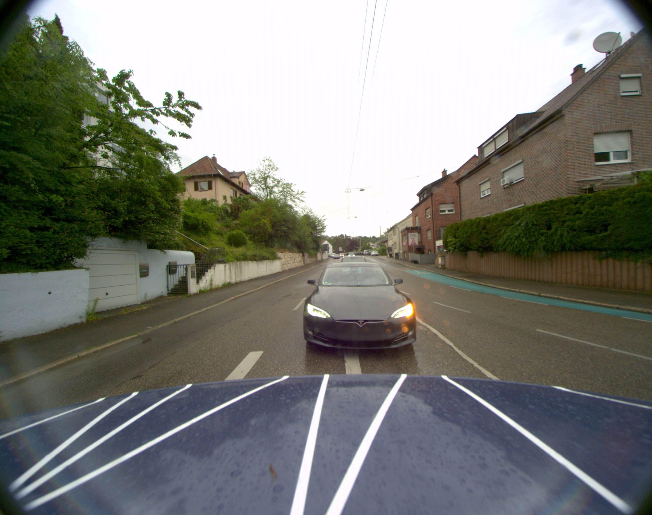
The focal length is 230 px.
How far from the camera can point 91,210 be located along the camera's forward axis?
7070mm

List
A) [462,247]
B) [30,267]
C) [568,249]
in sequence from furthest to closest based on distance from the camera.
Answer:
[462,247]
[568,249]
[30,267]

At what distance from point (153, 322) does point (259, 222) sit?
610 inches

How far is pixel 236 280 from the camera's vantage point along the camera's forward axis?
14.9 meters

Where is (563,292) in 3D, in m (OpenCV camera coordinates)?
(9.78, 1.36, 9.49)

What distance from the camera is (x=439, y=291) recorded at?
10.7 metres

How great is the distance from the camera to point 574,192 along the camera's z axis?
1181 centimetres

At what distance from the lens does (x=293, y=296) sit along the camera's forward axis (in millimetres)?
10485

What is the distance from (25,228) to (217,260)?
29.5 feet

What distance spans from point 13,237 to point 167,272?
6117mm

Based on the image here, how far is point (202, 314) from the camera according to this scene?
7774 mm

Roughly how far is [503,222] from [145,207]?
56.5 ft

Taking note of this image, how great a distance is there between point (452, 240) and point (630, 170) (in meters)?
8.71

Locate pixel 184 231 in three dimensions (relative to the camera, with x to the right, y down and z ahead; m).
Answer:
(-9.47, -1.88, 15.15)

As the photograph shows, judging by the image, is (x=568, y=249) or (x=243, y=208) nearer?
(x=568, y=249)

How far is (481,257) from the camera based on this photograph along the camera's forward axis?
15.2 metres

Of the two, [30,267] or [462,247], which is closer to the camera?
[30,267]

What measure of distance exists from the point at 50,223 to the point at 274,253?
16.9 metres

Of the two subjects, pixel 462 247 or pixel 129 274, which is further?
pixel 462 247

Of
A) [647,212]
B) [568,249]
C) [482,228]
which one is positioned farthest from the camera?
[482,228]

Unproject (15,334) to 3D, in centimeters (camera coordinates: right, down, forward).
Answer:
(-678, 161, 498)

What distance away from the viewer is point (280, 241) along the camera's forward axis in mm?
28568

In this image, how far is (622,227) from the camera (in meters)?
8.57
